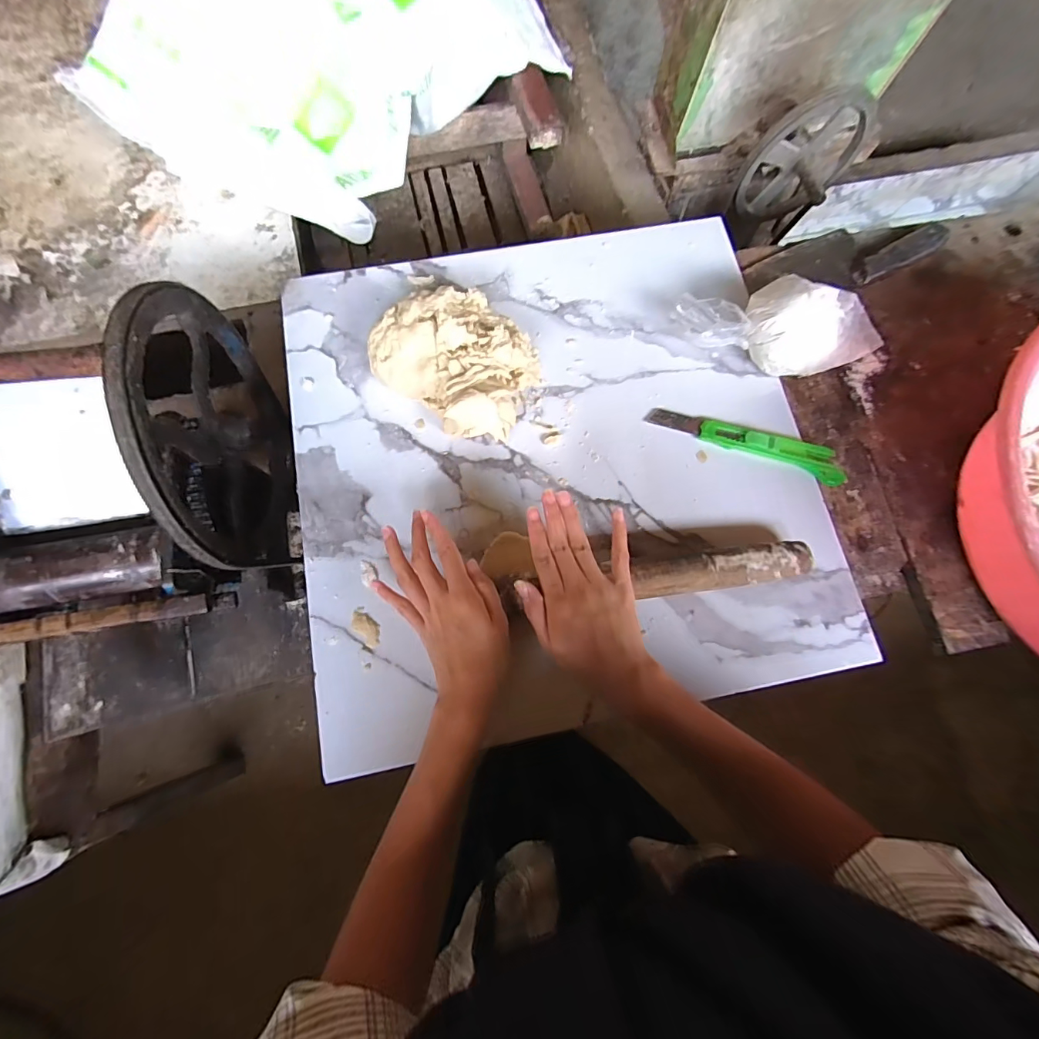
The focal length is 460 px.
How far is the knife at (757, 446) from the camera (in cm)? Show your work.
Opposite edges: (653, 408), (846, 477)
True span parallel to the image plane ≈ 20.2 cm
Apparent span = √((846 − 653)² + (477 − 408)²) = 205 px
Depth = focal length × true span / apparent span = 460 × 20.2 / 205 = 45.3 cm
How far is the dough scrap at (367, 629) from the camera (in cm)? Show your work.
Opposite edges: (352, 614), (379, 642)
True span parallel to the image plane ≈ 3.5 cm
Apparent span = √((379 − 352)² + (642 − 614)²) = 39 px
Depth = focal length × true span / apparent span = 460 × 3.5 / 39 = 41.3 cm
